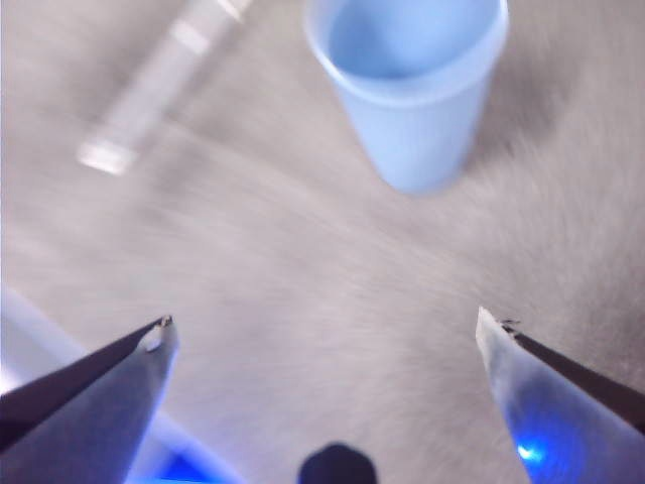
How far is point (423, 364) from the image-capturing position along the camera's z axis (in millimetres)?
254

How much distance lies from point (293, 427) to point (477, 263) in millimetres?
141

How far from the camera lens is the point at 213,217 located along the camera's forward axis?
0.318 m

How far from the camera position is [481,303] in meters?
0.259

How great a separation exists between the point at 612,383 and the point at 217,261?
0.262 metres

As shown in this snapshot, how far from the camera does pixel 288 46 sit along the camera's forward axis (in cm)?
36.0

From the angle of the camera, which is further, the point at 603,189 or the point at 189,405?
the point at 603,189

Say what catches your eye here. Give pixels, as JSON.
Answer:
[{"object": "cup", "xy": [413, 81]}]

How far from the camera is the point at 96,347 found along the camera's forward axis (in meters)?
0.302

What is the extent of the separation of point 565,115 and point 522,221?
7.8 centimetres

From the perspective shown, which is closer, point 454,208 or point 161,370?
point 161,370

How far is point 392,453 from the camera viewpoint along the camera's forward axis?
9.52 inches

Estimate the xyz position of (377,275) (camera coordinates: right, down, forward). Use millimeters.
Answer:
(29, 22, 278)

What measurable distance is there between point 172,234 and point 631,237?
286 millimetres

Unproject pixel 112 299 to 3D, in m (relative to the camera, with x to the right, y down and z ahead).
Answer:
(-0.149, 0.041, 0.311)

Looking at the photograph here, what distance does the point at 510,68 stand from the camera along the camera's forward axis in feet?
1.017

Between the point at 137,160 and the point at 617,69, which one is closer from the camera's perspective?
the point at 617,69

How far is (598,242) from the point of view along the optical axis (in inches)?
10.14
